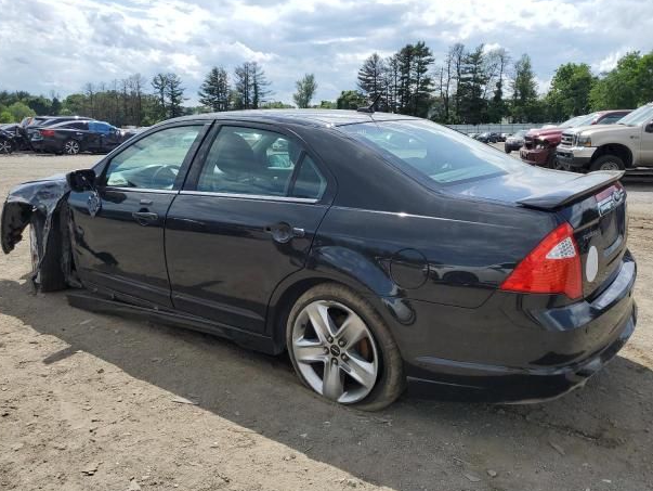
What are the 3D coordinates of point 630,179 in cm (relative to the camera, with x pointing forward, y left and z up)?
(1407, -748, 162)

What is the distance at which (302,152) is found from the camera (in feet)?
10.7

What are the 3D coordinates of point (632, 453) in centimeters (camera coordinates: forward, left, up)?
(271, -145, -98)

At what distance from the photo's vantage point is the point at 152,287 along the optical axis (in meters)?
3.94

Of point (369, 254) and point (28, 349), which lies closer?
point (369, 254)

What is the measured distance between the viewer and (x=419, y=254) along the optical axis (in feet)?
8.79

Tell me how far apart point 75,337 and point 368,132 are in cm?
258

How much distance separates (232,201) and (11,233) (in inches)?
120

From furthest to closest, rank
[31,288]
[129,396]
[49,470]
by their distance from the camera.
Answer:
1. [31,288]
2. [129,396]
3. [49,470]

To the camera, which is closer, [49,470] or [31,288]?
[49,470]

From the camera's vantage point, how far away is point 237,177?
353 cm

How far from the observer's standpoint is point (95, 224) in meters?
4.25

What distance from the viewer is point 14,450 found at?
2856mm

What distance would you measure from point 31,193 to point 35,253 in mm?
521

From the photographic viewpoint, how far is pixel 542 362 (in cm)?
254

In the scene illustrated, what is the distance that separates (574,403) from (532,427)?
1.18 ft

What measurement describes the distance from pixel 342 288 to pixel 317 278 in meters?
0.15

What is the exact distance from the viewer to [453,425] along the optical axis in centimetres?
300

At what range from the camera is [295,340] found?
10.6ft

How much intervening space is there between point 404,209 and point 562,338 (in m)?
0.92

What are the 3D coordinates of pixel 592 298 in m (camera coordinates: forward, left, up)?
(2.71, -1.26, -0.25)

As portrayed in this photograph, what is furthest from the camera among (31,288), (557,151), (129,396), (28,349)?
(557,151)

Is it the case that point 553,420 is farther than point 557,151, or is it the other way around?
point 557,151
